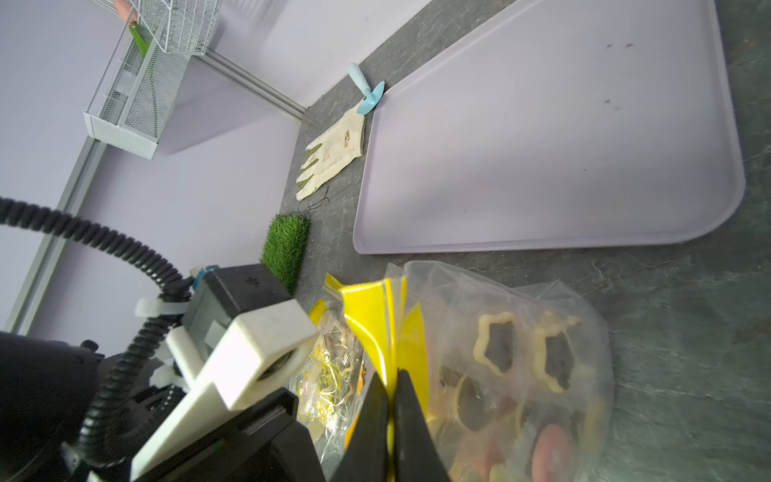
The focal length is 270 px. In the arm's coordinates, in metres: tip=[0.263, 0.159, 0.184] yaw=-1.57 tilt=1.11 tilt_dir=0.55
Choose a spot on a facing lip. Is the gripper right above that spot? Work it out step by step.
Facing lip: pixel (375, 325)
Spot straight below the gripper: (553, 375)
Gap right in the picture ~ 0.008 m (measured in the arm's xy plane; from this camera angle, the point appears left of the landing spot)
Gap up in the picture ~ 0.018 m
Picture right, in the arm's axes = (cos(yaw), sin(yaw)) = (cos(-1.57), sin(-1.57)) = (0.001, -1.000)
Picture up, in the arm's axes = (-sin(yaw), cos(yaw)) = (1.000, 0.001)
Move = gap right * picture right + gap up * picture up = 0.008 * (0.001, -1.000) + 0.018 * (1.000, 0.001) = (0.018, -0.008) m
Target = tip + move = (0.263, 0.159) + (0.018, -0.008) = (0.281, 0.151) m
Length of the move = sqrt(0.018**2 + (-0.008)**2) = 0.01970 m
Lined up (within 0.02 m)? 0.01970 < 0.02, so yes
